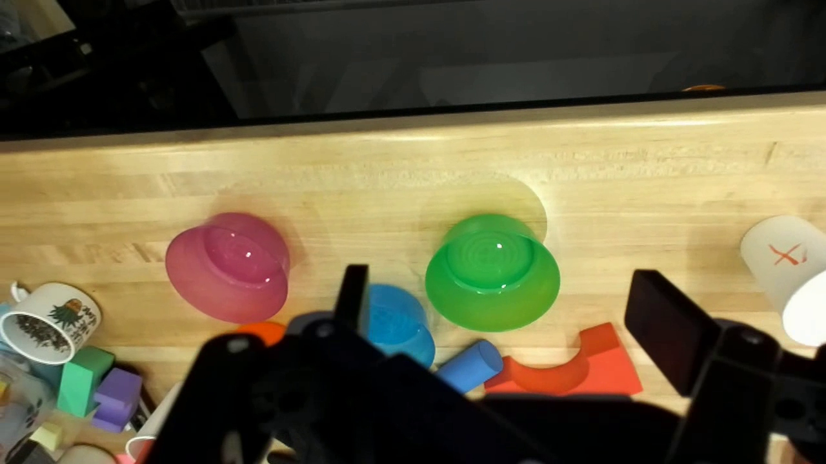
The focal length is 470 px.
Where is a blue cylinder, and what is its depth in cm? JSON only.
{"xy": [470, 366], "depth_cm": 50.7}
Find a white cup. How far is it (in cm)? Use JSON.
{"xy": [783, 271], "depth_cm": 37.0}
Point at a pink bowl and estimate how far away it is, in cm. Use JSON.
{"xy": [232, 268], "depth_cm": 49.7}
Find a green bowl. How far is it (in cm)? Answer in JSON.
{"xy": [493, 277], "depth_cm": 47.3}
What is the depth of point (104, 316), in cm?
56.0
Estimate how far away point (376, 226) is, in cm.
45.6
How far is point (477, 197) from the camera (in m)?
0.429
